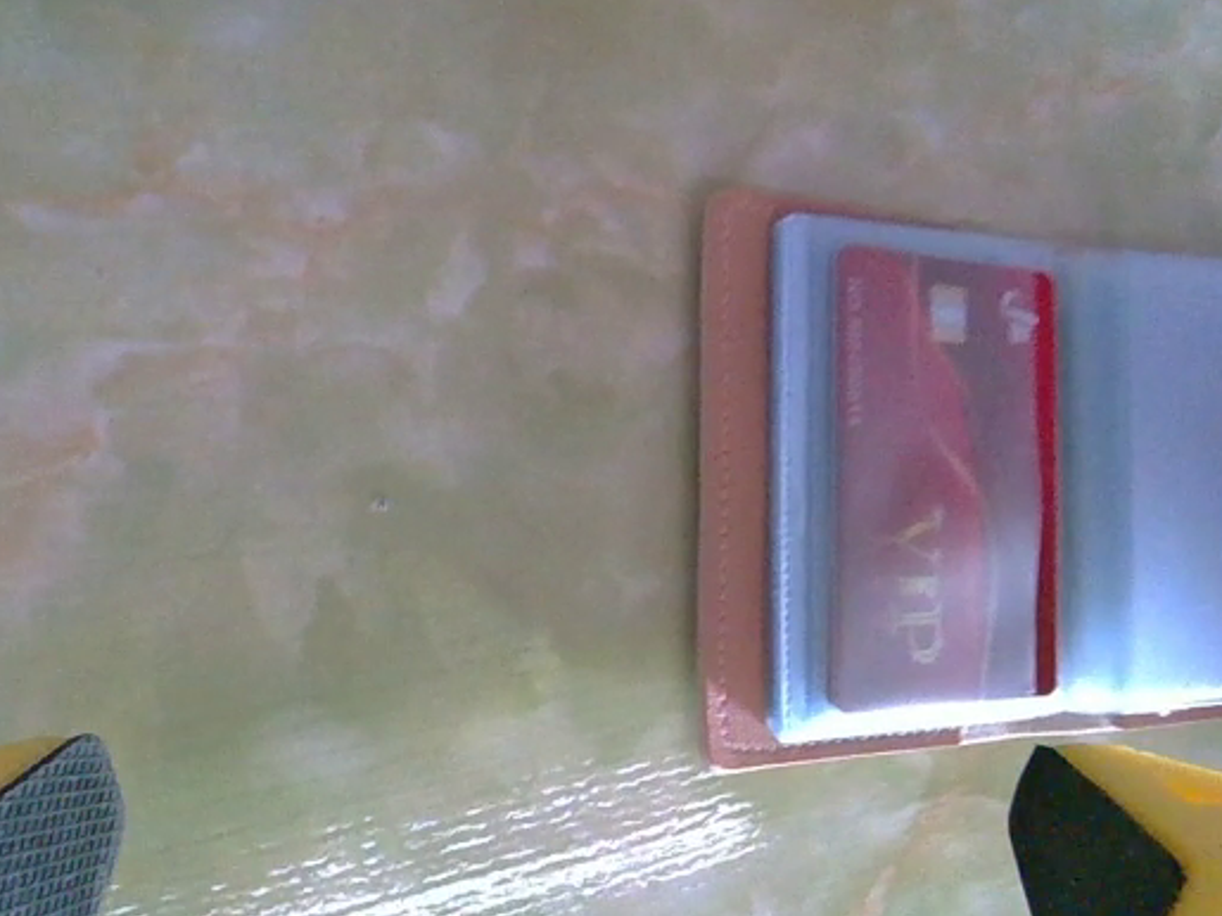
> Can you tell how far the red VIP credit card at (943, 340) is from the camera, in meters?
~0.179 m
